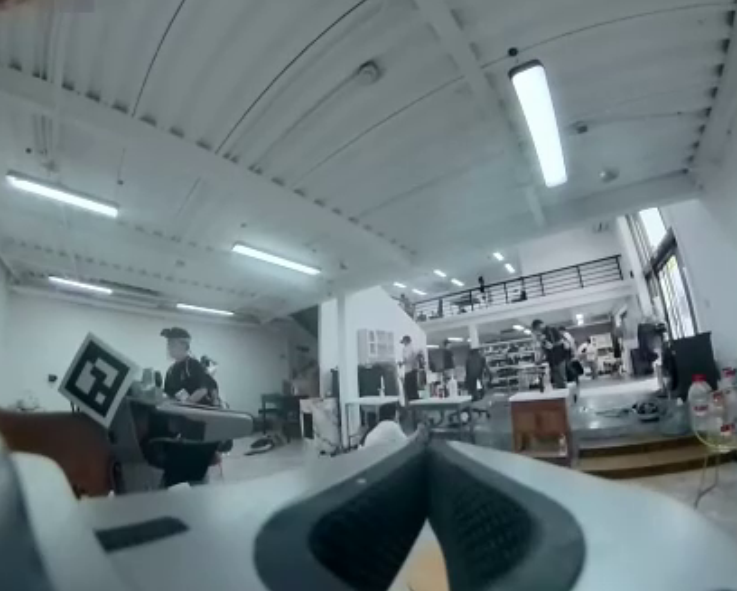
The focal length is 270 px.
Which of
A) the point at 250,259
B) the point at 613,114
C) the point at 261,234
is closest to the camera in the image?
the point at 613,114

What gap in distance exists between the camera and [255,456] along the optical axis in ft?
12.449

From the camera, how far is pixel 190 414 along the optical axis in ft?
0.790

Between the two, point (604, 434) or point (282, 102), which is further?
point (604, 434)

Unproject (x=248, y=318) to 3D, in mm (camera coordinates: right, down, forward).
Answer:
(-2726, 513, 6098)

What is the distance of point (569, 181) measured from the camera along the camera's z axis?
227.0cm

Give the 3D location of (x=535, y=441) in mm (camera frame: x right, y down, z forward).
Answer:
(1858, 1708, 2494)

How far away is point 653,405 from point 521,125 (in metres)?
3.289

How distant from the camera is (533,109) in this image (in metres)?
1.251

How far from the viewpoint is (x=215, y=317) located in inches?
221.88

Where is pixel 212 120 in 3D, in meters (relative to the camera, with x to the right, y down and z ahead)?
(-1.204, -1.280, 1.770)

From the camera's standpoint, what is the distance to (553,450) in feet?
7.309

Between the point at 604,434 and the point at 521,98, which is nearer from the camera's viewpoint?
the point at 521,98

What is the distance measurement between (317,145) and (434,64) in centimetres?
109.5

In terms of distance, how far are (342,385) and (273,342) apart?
2.483 meters

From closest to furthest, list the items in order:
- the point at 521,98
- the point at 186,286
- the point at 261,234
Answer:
the point at 521,98, the point at 261,234, the point at 186,286

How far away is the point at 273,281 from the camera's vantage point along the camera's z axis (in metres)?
5.073

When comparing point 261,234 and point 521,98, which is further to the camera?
point 261,234

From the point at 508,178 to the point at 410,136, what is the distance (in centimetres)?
111.9

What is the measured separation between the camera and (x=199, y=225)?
3152mm

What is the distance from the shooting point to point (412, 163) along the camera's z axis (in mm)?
2280

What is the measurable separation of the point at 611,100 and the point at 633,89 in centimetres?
19.5

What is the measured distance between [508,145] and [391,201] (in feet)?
4.413
